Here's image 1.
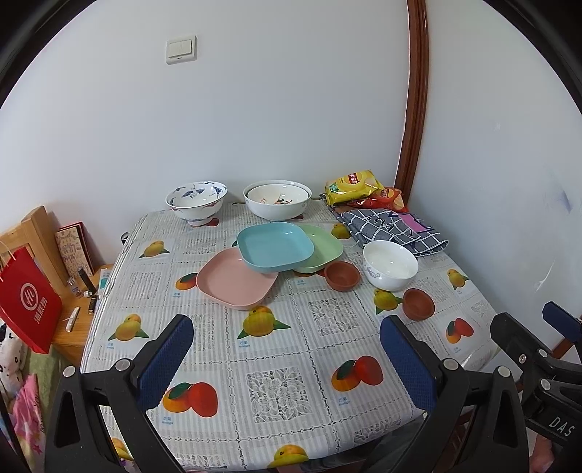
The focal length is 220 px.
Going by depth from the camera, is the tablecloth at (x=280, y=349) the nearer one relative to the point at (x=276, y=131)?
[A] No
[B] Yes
[B]
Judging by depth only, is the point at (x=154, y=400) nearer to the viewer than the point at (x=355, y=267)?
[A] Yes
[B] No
[A]
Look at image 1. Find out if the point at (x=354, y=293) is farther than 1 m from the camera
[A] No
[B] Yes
[A]
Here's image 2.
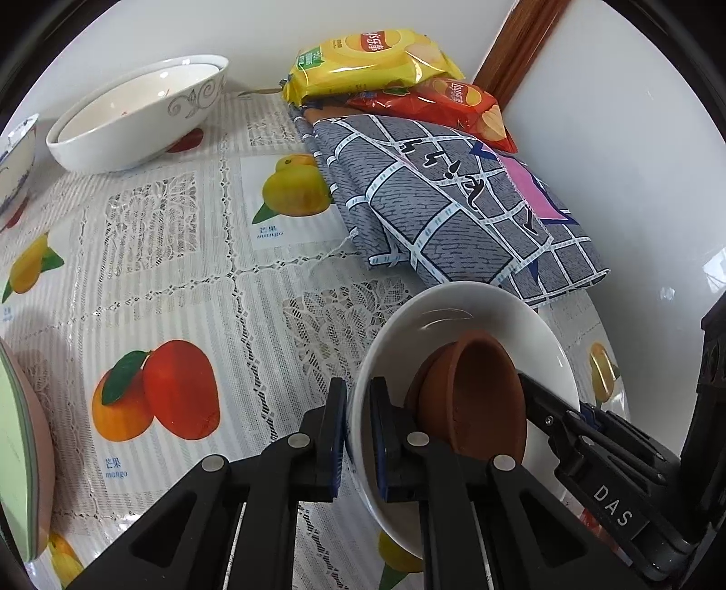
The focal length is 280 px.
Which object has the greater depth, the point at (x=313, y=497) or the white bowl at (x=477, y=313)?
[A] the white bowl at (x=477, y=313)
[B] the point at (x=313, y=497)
[A]
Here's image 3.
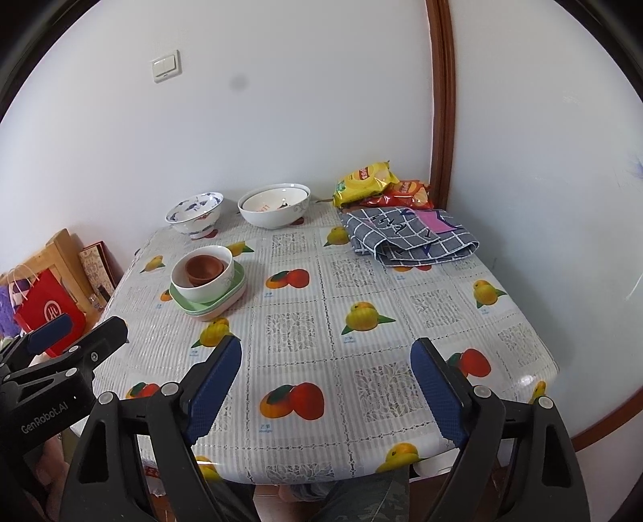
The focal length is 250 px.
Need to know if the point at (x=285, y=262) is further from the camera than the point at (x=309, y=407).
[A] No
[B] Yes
[B]
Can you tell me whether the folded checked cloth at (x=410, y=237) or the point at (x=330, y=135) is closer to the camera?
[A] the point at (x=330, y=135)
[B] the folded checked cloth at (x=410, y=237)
[B]
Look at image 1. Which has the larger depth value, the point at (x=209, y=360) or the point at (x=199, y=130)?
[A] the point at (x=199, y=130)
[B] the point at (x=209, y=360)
[A]
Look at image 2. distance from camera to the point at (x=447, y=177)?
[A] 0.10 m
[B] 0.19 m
[B]
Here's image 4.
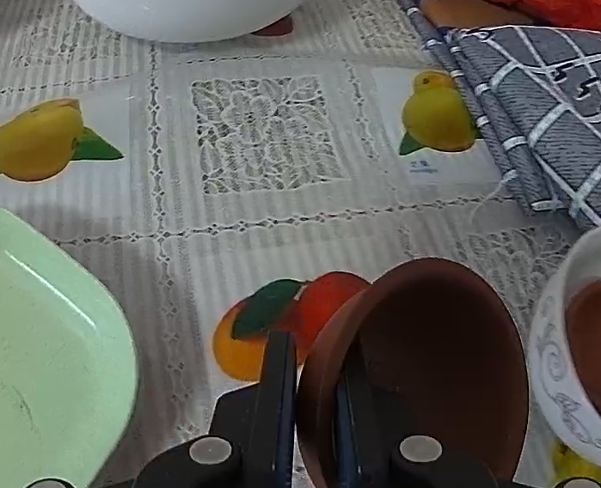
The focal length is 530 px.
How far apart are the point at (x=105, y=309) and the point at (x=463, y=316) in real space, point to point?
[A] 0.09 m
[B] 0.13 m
[B]
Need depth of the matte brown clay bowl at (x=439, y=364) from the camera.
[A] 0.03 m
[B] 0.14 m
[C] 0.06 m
[B]
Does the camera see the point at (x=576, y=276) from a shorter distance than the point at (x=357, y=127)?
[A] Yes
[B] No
[A]
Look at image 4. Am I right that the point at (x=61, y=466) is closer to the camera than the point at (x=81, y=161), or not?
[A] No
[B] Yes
[B]
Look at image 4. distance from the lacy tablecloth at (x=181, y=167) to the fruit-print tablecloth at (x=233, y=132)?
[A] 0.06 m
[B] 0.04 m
[B]
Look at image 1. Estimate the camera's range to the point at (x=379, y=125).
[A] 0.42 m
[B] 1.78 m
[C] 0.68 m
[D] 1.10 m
[C]
